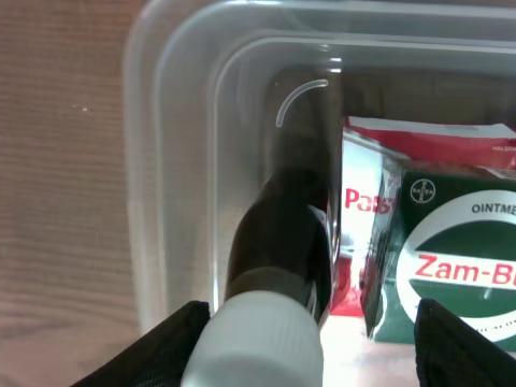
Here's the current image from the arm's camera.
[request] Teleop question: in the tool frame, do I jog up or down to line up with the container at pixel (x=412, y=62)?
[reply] It's up.
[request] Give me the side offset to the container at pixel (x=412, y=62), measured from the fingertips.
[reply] 4.9 centimeters to the right or so.
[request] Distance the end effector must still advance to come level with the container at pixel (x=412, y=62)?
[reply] It's 9.6 centimeters.
